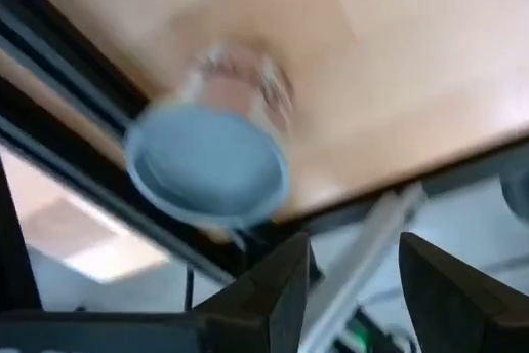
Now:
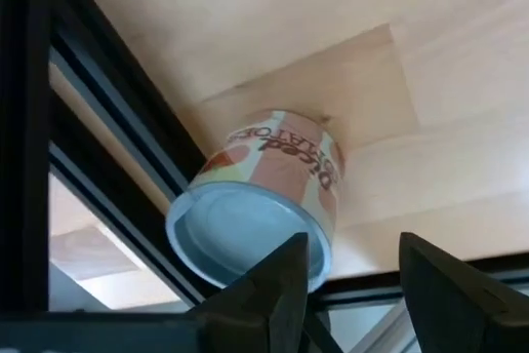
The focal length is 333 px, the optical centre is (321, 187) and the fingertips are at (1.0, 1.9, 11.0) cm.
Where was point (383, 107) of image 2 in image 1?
[316, 21]
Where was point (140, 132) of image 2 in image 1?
[81, 85]
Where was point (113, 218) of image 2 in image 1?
[77, 182]
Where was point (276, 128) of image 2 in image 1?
[214, 56]
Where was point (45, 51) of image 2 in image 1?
out of view
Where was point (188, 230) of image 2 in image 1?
[151, 171]
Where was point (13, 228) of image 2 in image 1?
out of view
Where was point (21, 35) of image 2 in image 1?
out of view
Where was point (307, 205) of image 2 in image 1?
[254, 120]
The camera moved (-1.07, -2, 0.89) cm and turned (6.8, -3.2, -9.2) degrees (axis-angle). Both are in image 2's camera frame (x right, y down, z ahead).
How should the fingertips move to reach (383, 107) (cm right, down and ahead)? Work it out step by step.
Match in image 1: (316, 21)
Lens distortion: small
Without the rotation = (316, 21) rotated by (-6.8, 3.2, 9.2) degrees = (357, 70)
Shift in y = 70 - 107 = -37 px
Pixels from centre = 70 - 187 = -117 px
Depth = (focal length * move down - pixels from centre * move ahead) / shift = (333 * (-2) - (-117) * 0.89) / (-37) = (-666 - (-104.13)) / (-37) = -561.87 / (-37) = 15.2 cm
Right of the camera = (x - centre x) * depth / focal length = (383 - 321) * 15.2 / 333 = 2.8 cm
Down from the camera = (y - centre y) * depth / focal length = (107 - 187) * 15.2 / 333 = -3.7 cm
From the fingertips = (right, down, depth) - fingertips = (2.8, -3.7, 15.2) - (1.0, 1.9, 11.0) = (1.8, -5.6, 4.2) cm
Between the fingers? no
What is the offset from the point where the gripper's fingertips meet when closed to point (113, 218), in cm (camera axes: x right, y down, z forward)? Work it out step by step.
Match in image 1: (77, 182)
Lens distortion: small
Without the rotation = (77, 182) rotated by (-6.8, 3.2, 9.2) degrees = (105, 185)
Shift in y = 185 - 218 = -33 px
Pixels from centre = 185 - 187 = -2 px
Depth = (focal length * move down - pixels from centre * move ahead) / shift = (333 * (-2) - (-2) * 0.89) / (-33) = (-666 - (-1.78)) / (-33) = -664.22 / (-33) = 20.1 cm
Right of the camera = (x - centre x) * depth / focal length = (113 - 321) * 20.1 / 333 = -12.6 cm
Down from the camera = (y - centre y) * depth / focal length = (218 - 187) * 20.1 / 333 = 1.9 cm
From the fingertips = (right, down, depth) - fingertips = (-12.6, 1.9, 20.1) - (1.0, 1.9, 11.0) = (-13.6, 0.0, 9.1) cm
Between the fingers? no
